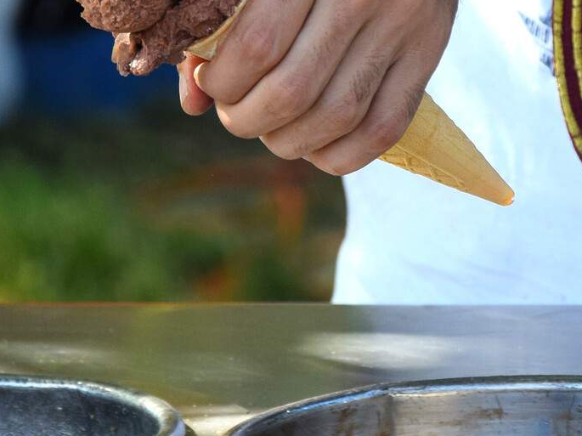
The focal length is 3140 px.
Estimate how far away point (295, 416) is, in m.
1.003
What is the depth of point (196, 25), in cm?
91.0
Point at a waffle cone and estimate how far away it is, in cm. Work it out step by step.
Location: (419, 140)
Opposite edges: (226, 19), (513, 199)
Size in the image = sqrt((513 - 226)^2 + (199 - 19)^2) = 339 px
Physical size: about 10.8 cm
Depth = focal length * physical size / size in the image = 3140 * 10.8 / 339 = 100.0 cm
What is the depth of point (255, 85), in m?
0.928
